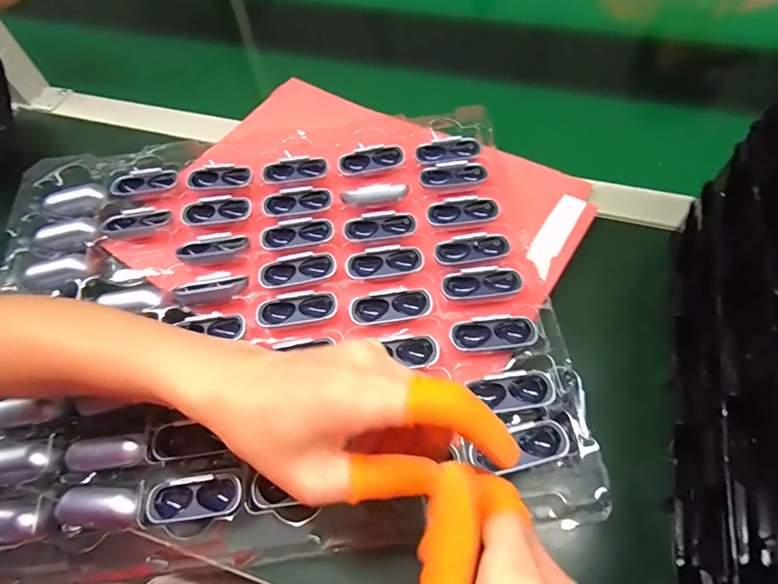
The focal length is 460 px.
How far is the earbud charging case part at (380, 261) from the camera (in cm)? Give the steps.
Edges: (347, 266), (422, 258)
Actual size ≈ 6.0 cm
Size in pixels = √((422 − 347)² + (266 − 258)²) = 75 px
Depth = focal length × actual size ÷ size in pixels = 460 × 6.0 ÷ 75 = 36.8 cm
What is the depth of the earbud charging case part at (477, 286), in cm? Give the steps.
Edges: (443, 287), (522, 280)
Actual size ≈ 5.9 cm
Size in pixels = √((522 − 443)² + (287 − 280)²) = 79 px
Depth = focal length × actual size ÷ size in pixels = 460 × 5.9 ÷ 79 = 34.4 cm
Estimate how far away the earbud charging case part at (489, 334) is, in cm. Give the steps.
Edges: (451, 338), (536, 331)
Actual size ≈ 6.1 cm
Size in pixels = √((536 − 451)² + (338 − 331)²) = 85 px
Depth = focal length × actual size ÷ size in pixels = 460 × 6.1 ÷ 85 = 33.0 cm
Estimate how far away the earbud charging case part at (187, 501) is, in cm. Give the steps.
Edges: (145, 506), (242, 491)
Actual size ≈ 6.3 cm
Size in pixels = √((242 − 145)² + (506 − 491)²) = 98 px
Depth = focal length × actual size ÷ size in pixels = 460 × 6.3 ÷ 98 = 29.6 cm
